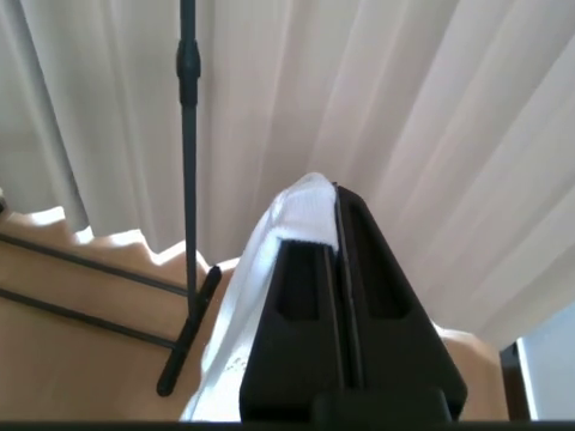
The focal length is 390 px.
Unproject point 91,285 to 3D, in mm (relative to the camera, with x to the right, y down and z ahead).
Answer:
(-579, 208, 1167)

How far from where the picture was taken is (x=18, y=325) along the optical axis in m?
1.058

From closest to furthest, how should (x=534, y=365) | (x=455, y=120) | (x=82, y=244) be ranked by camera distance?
(x=455, y=120), (x=534, y=365), (x=82, y=244)

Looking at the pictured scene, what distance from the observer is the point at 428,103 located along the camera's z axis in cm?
71.1

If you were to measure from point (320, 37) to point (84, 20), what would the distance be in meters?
0.477

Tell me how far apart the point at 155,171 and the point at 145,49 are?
12.73 inches

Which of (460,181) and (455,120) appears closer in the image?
(455,120)

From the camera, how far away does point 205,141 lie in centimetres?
92.5

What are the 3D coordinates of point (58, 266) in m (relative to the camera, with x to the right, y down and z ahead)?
(-0.691, 0.154, 1.191)

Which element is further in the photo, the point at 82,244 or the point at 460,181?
the point at 82,244

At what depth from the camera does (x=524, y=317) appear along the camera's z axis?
108.5cm

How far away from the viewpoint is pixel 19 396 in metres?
0.947

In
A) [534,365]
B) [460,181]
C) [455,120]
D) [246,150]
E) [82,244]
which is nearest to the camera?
[455,120]

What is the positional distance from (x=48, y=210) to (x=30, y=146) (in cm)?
26.3

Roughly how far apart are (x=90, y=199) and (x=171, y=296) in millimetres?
366

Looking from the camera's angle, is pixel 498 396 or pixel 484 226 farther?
pixel 498 396

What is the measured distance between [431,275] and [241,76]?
0.735 meters

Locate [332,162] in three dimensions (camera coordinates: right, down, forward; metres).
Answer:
(0.103, -0.121, 0.885)

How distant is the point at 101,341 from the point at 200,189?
1.615ft

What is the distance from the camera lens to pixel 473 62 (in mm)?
645

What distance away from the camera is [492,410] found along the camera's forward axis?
3.667 ft

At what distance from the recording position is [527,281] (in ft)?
3.287

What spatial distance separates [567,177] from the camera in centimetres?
76.1
